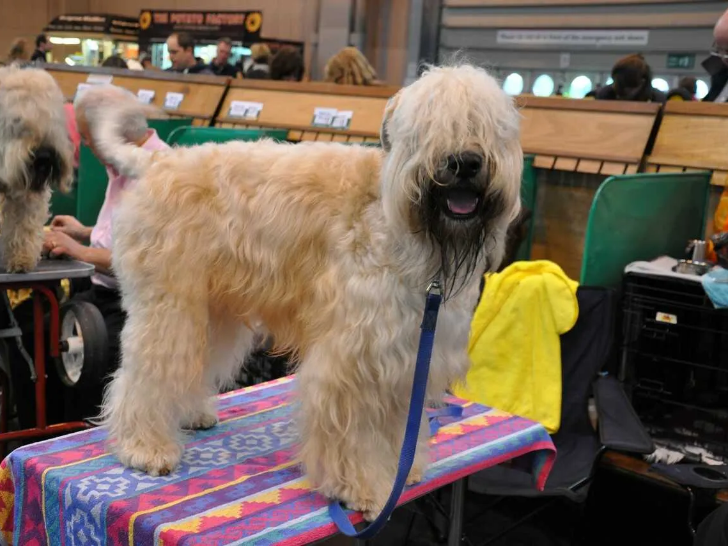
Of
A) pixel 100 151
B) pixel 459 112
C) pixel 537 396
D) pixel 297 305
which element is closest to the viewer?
pixel 459 112

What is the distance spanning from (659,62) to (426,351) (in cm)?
752

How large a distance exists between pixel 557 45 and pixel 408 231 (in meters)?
7.90

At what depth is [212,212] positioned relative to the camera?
185cm

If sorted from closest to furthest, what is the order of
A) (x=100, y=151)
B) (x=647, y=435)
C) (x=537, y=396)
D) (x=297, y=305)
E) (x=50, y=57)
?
(x=297, y=305), (x=100, y=151), (x=647, y=435), (x=537, y=396), (x=50, y=57)

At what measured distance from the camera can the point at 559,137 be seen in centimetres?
424

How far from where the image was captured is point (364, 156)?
1.83 metres

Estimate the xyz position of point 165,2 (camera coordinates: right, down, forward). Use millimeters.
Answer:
(-3362, -4593, 13649)

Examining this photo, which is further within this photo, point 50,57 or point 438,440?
point 50,57

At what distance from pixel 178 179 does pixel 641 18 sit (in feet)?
25.2

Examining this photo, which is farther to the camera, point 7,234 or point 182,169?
point 7,234

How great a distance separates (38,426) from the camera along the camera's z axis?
121 inches

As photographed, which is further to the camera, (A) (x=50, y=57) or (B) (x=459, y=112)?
(A) (x=50, y=57)

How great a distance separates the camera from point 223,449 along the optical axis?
213cm

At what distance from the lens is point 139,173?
201 cm

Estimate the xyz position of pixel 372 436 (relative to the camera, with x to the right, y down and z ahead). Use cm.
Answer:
(2, 36, 181)

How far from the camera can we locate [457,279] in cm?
172

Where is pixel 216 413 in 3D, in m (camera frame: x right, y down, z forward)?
(-0.42, 0.40, 2.30)

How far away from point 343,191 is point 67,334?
1.99m

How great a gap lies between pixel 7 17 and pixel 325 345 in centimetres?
1526

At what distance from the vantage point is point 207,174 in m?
1.87

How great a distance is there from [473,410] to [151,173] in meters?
1.28

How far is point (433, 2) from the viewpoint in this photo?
976cm
